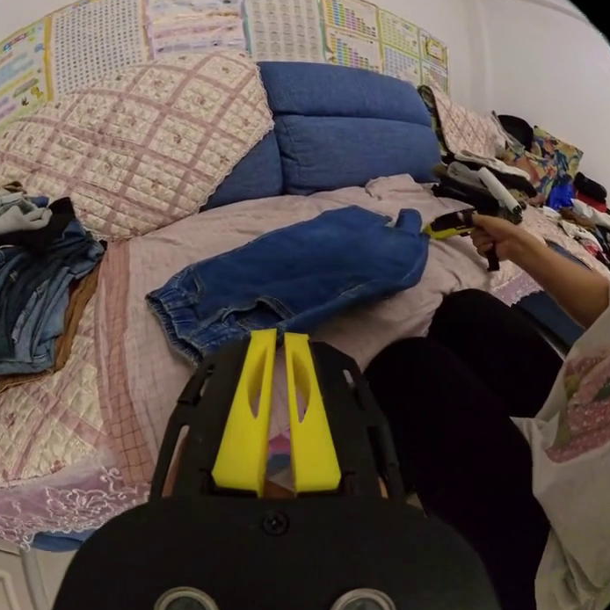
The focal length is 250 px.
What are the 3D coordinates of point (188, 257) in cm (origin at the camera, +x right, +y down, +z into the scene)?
(-40.2, -17.2, 79.4)

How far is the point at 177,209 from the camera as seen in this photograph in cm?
100.2

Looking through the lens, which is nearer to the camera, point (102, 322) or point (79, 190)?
point (102, 322)

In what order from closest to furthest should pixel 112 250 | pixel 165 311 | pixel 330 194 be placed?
1. pixel 165 311
2. pixel 112 250
3. pixel 330 194

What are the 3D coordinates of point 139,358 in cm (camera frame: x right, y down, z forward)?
(-35.9, 10.9, 44.8)

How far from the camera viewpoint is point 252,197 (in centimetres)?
121.1

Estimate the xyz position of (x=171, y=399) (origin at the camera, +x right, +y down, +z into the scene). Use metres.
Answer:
(-0.244, 0.171, 0.388)

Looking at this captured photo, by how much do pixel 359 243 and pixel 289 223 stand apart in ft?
1.251

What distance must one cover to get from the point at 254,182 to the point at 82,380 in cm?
114.2

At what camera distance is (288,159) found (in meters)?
1.245

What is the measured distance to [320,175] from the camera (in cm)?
131.5

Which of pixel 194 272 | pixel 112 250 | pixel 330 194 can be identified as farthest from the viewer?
pixel 330 194

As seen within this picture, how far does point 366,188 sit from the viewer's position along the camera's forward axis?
145.1cm

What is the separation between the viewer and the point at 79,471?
0.265 metres

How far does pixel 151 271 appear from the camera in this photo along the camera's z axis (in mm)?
731

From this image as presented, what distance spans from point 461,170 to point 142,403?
1887 millimetres

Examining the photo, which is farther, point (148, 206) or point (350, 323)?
point (148, 206)

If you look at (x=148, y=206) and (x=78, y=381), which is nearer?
(x=78, y=381)

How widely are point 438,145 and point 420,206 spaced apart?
103.8cm

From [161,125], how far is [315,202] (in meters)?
0.833

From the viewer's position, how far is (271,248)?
0.743m

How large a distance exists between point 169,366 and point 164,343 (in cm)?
6.9

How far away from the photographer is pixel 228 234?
928 millimetres
